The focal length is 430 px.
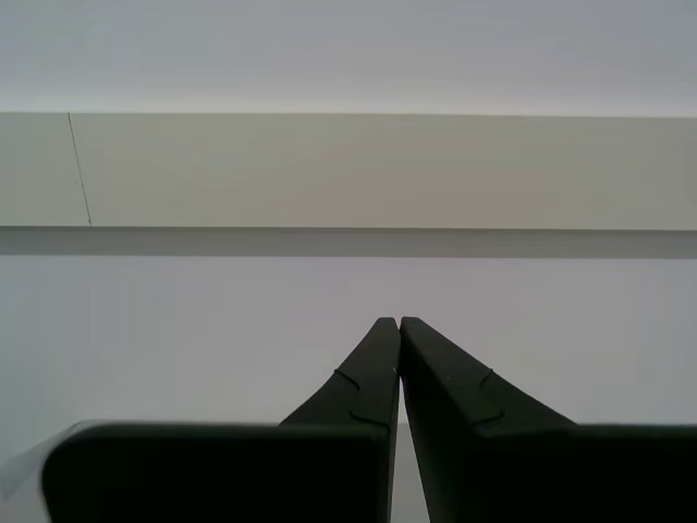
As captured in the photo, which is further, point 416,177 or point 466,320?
point 466,320

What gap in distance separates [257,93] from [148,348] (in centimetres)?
34.6

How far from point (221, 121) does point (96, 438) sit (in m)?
0.428

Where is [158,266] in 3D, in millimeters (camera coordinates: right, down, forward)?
(-240, 1, 514)

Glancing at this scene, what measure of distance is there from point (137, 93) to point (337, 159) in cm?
21.1

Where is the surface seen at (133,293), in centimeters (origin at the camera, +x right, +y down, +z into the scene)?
(-27.6, 3.5, 52.3)

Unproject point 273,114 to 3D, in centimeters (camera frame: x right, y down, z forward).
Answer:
(-8.1, -14.7, 41.5)

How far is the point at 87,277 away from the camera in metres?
0.517

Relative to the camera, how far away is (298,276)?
1.704 feet

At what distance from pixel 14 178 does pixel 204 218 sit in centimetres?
19.5

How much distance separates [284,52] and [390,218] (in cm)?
19.4

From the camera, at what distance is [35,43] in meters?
0.413

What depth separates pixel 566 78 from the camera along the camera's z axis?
424 millimetres

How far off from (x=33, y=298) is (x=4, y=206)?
0.438 ft

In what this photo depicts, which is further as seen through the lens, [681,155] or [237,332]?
[237,332]

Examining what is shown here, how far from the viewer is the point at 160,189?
43.8cm

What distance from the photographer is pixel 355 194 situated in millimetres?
442

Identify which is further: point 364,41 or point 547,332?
point 547,332

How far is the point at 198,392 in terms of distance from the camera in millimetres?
566

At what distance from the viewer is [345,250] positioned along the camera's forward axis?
51.0 centimetres

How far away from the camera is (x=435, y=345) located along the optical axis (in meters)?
0.086
